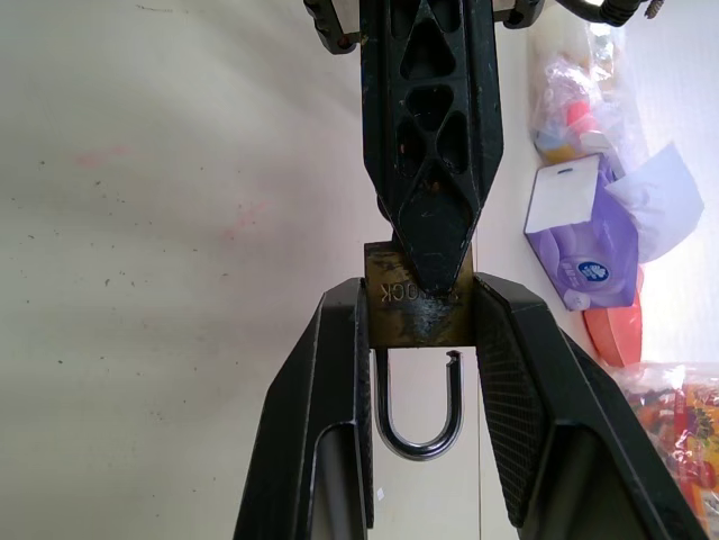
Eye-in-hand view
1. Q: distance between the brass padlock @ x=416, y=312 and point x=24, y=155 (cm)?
roughly 11.2 centimetres
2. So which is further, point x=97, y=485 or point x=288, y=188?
point x=288, y=188
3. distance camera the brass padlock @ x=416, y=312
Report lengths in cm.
roughly 9.2 centimetres
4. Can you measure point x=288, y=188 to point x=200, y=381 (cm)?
roughly 8.4 centimetres
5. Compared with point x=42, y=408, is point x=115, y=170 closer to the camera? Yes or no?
no
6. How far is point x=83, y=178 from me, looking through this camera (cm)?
roughly 12.8 centimetres
